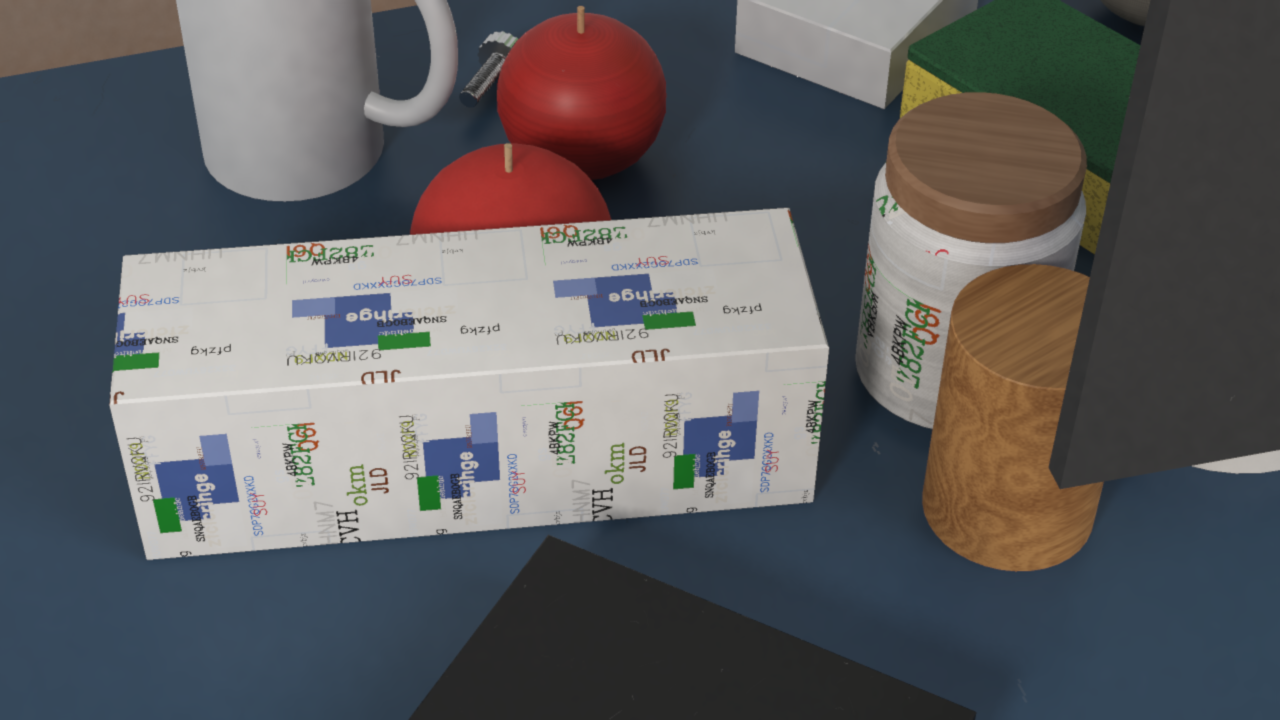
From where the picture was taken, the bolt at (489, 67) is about 79.6 cm away.
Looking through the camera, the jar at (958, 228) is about 60.8 cm away.
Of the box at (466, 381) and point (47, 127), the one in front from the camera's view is the box at (466, 381).
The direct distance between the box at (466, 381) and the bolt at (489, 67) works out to 24.0 cm.
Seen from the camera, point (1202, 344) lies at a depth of 50.2 cm.
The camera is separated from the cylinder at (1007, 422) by 58.4 cm.
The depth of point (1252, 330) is 50.3 cm.
